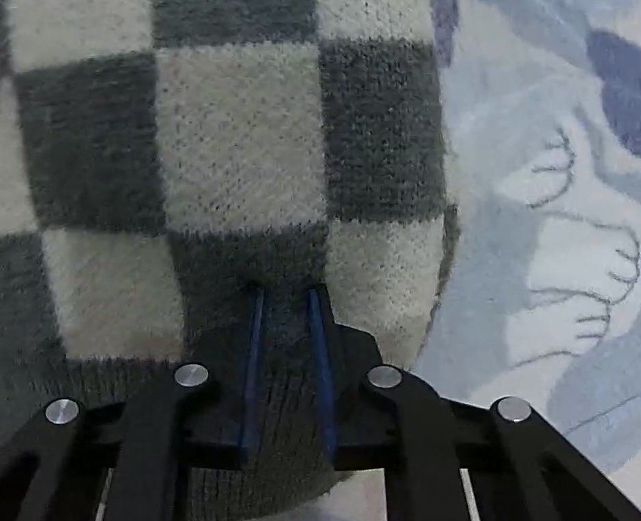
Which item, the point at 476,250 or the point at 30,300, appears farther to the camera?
the point at 476,250

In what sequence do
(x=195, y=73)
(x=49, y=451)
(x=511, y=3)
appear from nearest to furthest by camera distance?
(x=49, y=451) < (x=195, y=73) < (x=511, y=3)

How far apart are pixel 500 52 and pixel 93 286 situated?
23.0cm

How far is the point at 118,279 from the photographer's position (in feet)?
0.399

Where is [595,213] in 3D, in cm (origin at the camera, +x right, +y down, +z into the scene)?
(16.4, -2.1, 20.9)

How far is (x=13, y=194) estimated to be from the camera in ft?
0.350

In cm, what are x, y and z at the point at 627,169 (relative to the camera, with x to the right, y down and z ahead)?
(19.2, -4.6, 20.3)

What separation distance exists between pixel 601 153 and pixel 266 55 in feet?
0.690

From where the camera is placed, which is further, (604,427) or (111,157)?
(604,427)

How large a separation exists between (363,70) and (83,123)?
81 millimetres

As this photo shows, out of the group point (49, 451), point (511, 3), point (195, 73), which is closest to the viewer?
point (49, 451)

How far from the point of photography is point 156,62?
9.6cm

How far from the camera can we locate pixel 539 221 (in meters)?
0.211

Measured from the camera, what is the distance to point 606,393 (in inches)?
8.81

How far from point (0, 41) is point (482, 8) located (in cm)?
23.6

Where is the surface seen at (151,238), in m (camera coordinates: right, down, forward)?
(-0.050, -0.006, 0.117)

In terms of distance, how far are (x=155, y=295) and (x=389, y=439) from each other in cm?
8.6

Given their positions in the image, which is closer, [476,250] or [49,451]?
[49,451]

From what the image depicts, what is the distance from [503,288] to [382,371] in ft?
0.522

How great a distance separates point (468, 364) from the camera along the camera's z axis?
221 millimetres

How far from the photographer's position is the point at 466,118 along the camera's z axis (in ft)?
0.653

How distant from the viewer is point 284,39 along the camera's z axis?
0.322 ft

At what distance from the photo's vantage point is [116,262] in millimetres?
119
